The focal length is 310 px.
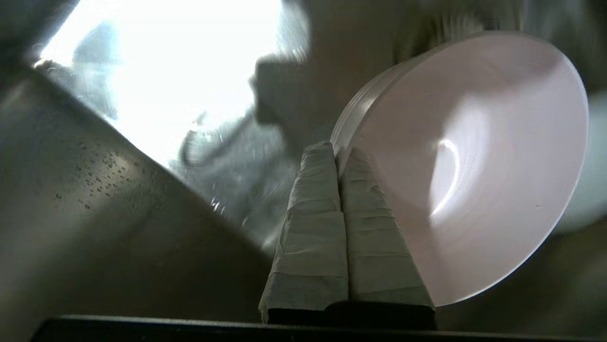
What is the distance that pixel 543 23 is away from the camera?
0.935ft

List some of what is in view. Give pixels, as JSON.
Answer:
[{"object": "pale pink bowl", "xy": [474, 162]}]

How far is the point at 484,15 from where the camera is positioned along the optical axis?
0.905ft
